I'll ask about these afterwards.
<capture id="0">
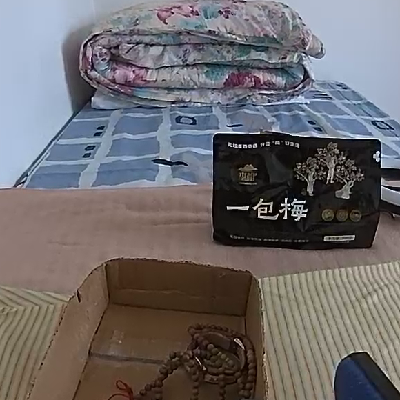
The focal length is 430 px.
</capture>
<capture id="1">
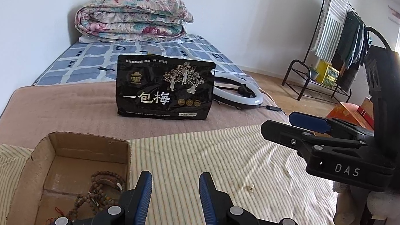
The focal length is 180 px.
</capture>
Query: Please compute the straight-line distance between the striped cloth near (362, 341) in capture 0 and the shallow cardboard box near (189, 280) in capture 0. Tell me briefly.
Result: 19.9 centimetres
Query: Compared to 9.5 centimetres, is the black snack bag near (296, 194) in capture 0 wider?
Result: yes
